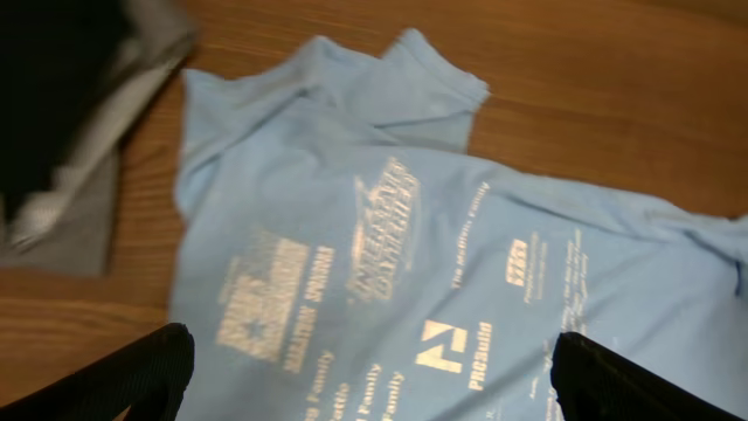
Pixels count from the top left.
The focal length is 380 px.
Guess how far the blue fabric located at [395, 263] is from the lens. Answer in inches.
Answer: 12.7 inches
Need to know: does aligning with the blue fabric located at [395, 263] require a leftward move of the jaws?
Answer: Nope
